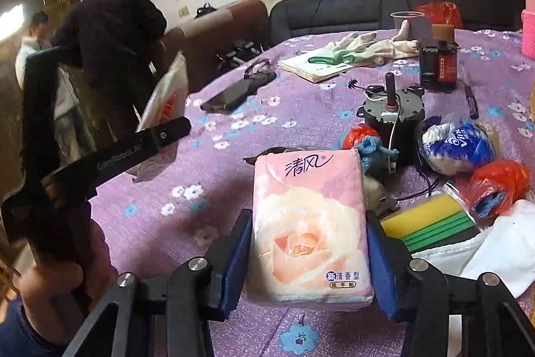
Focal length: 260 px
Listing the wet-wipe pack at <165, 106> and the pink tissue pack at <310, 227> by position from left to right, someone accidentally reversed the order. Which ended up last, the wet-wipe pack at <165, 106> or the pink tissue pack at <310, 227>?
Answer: The wet-wipe pack
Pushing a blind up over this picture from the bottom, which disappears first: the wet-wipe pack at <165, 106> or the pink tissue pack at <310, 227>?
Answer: The pink tissue pack
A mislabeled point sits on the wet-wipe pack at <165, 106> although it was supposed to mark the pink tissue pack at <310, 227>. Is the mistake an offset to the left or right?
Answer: Left
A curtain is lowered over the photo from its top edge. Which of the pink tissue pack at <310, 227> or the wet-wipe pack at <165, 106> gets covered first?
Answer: The wet-wipe pack
